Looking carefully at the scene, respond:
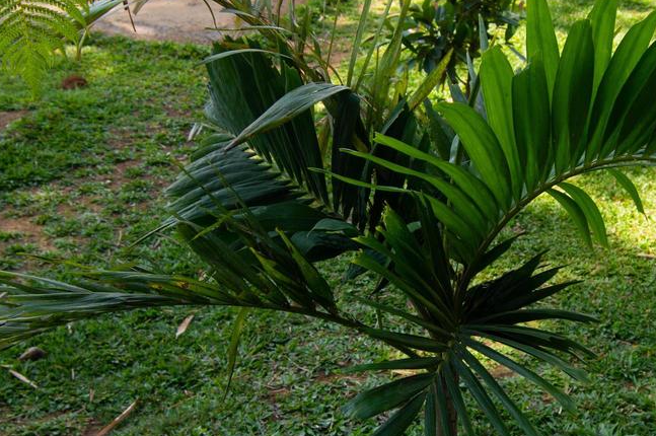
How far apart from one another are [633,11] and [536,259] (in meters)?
6.06

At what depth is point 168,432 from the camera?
3.04 m

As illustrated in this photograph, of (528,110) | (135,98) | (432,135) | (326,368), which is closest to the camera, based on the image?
(528,110)

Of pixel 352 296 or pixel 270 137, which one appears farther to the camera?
pixel 352 296

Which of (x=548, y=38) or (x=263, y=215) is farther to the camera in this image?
(x=263, y=215)

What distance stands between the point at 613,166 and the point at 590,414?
161 centimetres

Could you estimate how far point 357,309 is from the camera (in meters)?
3.63

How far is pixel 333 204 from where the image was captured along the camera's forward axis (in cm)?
193

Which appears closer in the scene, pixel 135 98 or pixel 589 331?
pixel 589 331

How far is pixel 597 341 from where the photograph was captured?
340 cm

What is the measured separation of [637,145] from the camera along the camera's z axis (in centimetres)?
152

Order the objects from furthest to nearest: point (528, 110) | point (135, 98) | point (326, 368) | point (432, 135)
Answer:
point (135, 98) > point (326, 368) > point (432, 135) > point (528, 110)

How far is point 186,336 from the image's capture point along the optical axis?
3590mm

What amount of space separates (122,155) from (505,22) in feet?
6.48

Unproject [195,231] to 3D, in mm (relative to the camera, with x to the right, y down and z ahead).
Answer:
(-225, 25, 1736)

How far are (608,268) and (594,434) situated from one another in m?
1.14

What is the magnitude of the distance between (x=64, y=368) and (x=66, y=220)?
42.2 inches

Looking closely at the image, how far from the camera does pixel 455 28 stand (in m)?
4.07

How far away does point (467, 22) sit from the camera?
160 inches

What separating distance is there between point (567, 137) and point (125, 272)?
756 millimetres

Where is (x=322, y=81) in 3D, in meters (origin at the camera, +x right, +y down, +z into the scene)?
(-0.01, -0.24, 1.84)

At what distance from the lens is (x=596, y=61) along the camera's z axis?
1491 millimetres

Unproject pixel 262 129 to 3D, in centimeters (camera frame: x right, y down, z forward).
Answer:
(-10, -13, 153)
